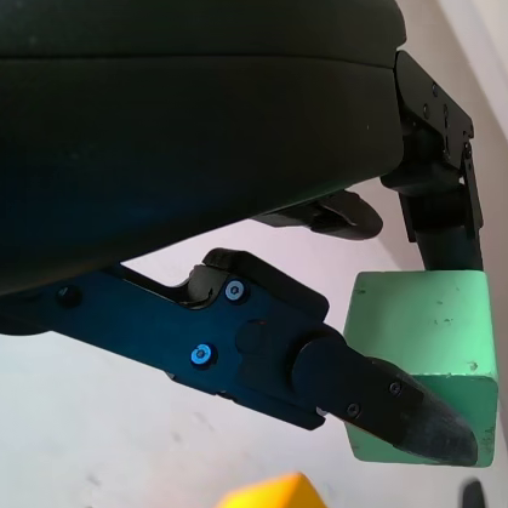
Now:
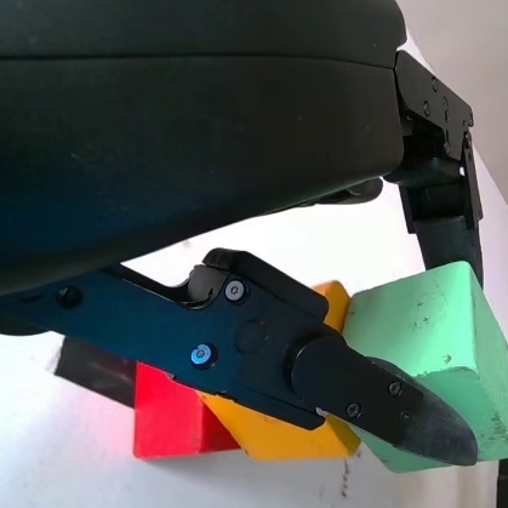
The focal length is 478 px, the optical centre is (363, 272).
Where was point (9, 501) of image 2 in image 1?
out of view
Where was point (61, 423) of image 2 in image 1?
out of view
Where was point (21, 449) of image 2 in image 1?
out of view
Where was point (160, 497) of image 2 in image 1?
out of view
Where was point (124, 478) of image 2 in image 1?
out of view
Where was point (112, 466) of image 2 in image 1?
out of view
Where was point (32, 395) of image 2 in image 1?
out of view
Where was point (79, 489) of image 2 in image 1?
out of view
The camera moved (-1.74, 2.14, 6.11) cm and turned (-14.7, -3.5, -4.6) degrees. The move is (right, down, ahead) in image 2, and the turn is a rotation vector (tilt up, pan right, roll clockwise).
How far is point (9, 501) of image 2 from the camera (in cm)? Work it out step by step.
In image 1: out of view, so can't triangulate
Estimated depth ≈ 15.1 cm
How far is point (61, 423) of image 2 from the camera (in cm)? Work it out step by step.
In image 1: out of view, so can't triangulate
Estimated depth ≈ 16.7 cm
